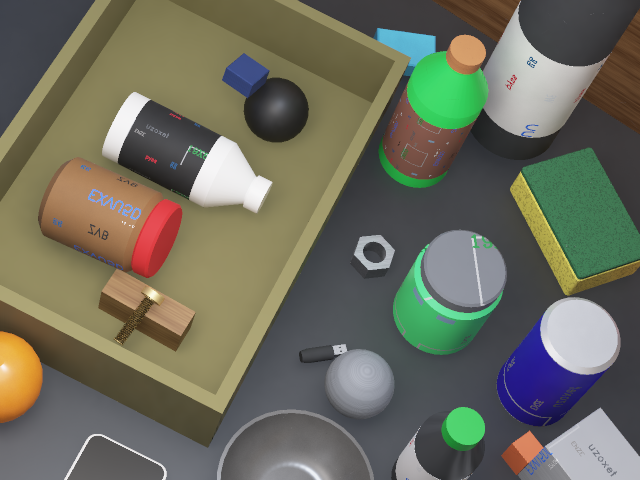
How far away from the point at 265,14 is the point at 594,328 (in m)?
0.411

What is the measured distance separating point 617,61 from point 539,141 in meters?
0.295

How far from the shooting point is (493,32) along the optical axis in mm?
1747

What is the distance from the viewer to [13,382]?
1.184 meters

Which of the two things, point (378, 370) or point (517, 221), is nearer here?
point (378, 370)

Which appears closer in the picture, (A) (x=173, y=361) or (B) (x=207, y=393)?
(B) (x=207, y=393)

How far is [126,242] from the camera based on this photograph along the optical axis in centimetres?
123.7

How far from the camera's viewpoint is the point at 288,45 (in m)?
1.422

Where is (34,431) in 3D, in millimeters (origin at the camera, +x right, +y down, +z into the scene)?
(-223, 150, 1232)

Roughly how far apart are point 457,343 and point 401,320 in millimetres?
50

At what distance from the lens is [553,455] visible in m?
1.237

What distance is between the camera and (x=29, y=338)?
123.1 centimetres

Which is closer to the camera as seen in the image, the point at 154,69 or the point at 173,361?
the point at 173,361

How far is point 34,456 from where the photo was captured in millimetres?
1223

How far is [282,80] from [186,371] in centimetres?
27.1

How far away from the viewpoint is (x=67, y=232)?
125.1 centimetres

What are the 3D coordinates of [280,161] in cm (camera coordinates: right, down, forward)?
(-3.5, -6.9, 138.9)
